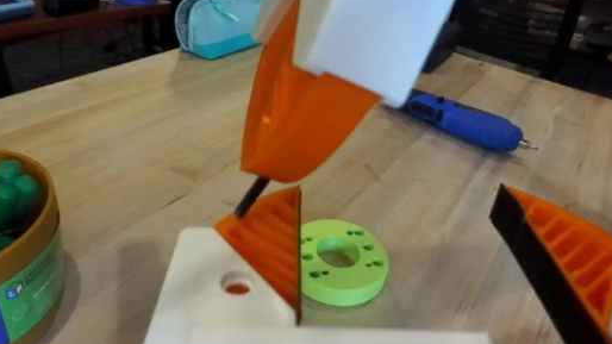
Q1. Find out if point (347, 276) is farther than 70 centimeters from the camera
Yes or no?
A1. No

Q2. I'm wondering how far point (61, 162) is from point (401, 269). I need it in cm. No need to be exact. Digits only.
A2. 37

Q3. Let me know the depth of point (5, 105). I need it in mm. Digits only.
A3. 545

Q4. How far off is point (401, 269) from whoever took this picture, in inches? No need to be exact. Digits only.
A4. 16

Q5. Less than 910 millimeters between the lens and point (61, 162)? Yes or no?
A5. Yes

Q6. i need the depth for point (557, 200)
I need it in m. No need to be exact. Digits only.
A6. 0.52

